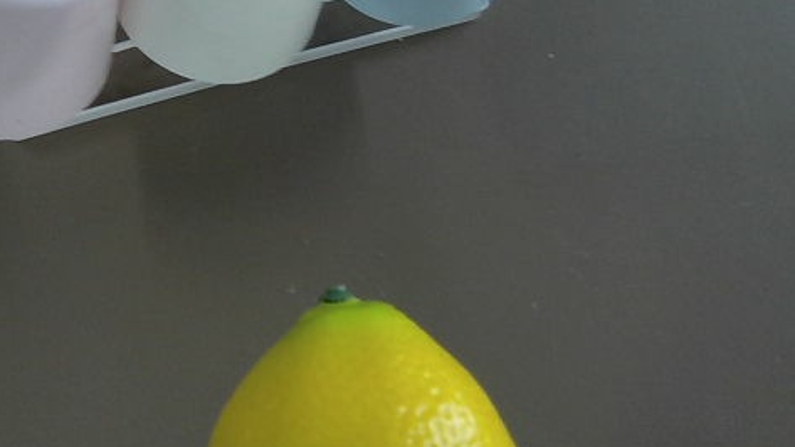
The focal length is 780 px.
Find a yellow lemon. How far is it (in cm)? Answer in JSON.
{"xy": [358, 431], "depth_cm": 12.1}
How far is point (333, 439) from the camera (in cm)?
12.1
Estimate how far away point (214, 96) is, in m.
0.36
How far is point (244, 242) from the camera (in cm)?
35.4
